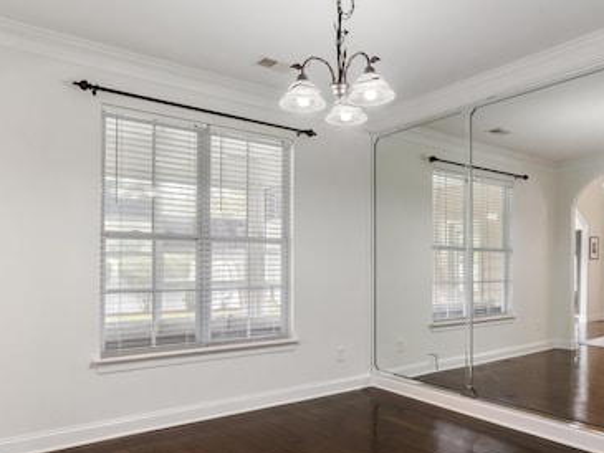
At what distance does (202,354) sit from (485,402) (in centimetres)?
238

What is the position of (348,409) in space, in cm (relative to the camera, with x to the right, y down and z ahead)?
(42, 163, 411)

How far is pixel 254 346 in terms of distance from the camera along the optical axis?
4.17m

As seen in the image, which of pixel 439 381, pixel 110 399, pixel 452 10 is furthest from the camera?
pixel 439 381

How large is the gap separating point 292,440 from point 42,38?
328 centimetres

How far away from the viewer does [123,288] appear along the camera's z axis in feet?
12.1

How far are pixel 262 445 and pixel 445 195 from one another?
9.09ft

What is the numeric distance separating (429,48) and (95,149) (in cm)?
252

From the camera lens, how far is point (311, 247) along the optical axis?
4.59 m

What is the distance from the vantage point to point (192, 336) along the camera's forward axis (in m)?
3.96

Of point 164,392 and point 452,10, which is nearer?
point 452,10

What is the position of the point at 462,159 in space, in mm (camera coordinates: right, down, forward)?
(1498, -611, 4384)

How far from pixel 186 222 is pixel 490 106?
273 cm

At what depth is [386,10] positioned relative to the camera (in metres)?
2.98

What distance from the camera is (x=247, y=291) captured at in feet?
13.9

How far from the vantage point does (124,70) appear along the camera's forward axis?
3820 mm

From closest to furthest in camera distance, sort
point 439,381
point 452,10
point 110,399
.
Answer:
point 452,10, point 110,399, point 439,381

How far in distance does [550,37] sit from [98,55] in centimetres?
320

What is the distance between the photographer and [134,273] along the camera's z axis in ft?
12.3

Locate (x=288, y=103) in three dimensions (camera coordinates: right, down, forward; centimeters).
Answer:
(-6, -62, 253)

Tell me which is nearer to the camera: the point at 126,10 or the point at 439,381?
the point at 126,10

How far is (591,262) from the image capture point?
3411 mm

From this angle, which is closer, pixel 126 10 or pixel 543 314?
pixel 126 10
